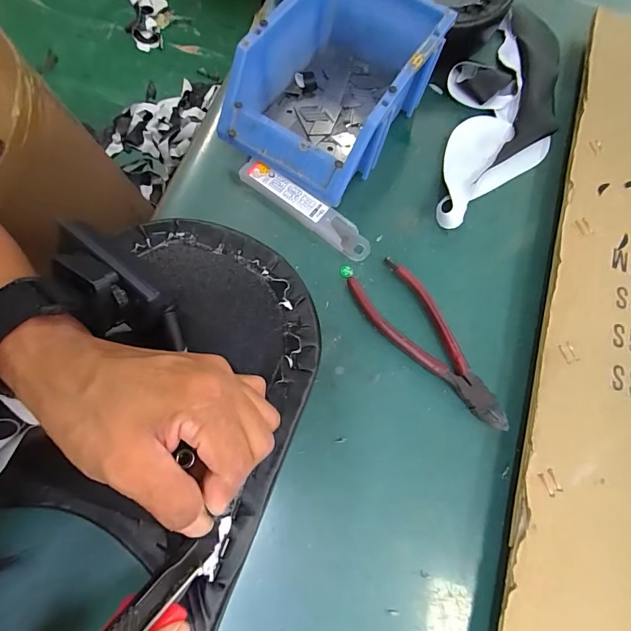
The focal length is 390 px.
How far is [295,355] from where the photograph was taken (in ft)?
0.808

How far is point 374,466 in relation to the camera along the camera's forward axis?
283mm

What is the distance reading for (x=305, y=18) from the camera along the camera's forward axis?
1.099ft

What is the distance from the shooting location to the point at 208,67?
1.287 m

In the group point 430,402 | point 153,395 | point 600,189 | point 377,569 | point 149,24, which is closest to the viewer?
point 153,395

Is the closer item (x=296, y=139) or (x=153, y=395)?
(x=153, y=395)

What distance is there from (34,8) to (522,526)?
1.913 meters

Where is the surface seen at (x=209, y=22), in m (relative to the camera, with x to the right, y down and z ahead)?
(-0.360, -0.993, 1.316)

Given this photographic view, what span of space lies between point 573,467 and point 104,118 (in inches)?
58.60

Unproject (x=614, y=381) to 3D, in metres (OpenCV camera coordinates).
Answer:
(0.227, 0.050, 0.294)

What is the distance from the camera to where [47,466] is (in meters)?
0.218

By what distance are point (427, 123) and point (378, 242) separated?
14.2 centimetres

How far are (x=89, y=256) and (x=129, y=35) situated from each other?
1.463 meters

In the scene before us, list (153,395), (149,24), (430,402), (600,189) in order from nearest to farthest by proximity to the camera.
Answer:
1. (153,395)
2. (430,402)
3. (600,189)
4. (149,24)

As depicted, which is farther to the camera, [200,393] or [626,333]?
[626,333]

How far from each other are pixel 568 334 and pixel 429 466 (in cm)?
14.9

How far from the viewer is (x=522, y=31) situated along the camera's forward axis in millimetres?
414

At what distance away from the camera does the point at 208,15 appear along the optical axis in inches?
52.04

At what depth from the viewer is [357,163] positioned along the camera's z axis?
298mm

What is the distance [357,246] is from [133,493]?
0.239m

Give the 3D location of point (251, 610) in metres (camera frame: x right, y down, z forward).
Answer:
(-0.040, 0.185, 0.246)

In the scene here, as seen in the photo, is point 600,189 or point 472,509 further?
point 600,189

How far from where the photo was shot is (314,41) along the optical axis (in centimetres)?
36.7
